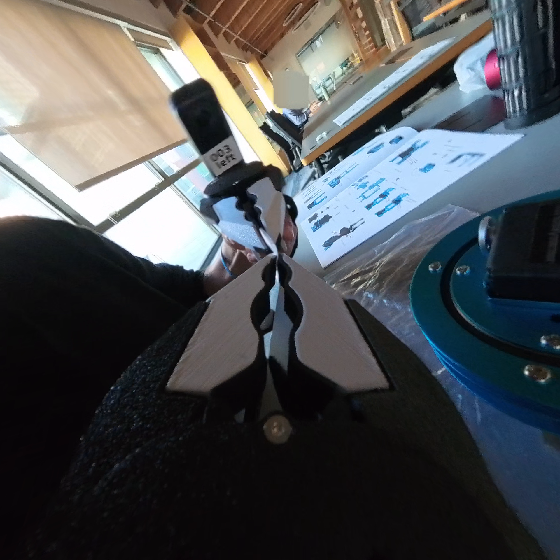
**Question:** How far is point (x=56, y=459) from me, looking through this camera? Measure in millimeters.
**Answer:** The estimated depth of point (x=56, y=459) from the camera is 191 millimeters.

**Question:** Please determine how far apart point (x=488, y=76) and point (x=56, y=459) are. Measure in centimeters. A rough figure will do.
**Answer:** The 3D distance between point (x=488, y=76) and point (x=56, y=459) comes to 72 centimeters.

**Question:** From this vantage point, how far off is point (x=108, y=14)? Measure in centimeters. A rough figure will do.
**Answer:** The estimated depth of point (x=108, y=14) from the camera is 252 centimeters.

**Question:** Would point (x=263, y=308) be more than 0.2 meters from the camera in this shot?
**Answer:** no

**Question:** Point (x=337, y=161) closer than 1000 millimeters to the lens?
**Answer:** no

